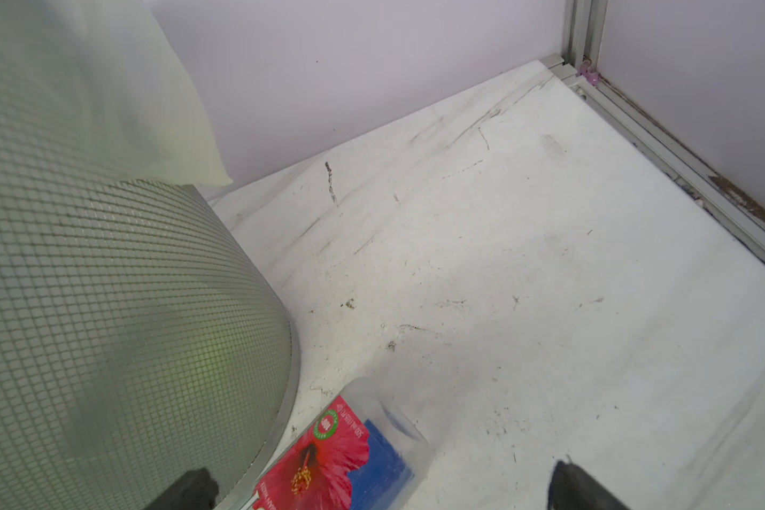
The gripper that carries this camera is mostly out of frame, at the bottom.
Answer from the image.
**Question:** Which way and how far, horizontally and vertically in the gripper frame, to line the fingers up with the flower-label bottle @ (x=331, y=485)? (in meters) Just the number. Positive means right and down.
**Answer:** (-0.025, 0.080)

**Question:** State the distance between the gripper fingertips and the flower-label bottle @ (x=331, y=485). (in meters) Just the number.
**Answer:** 0.102

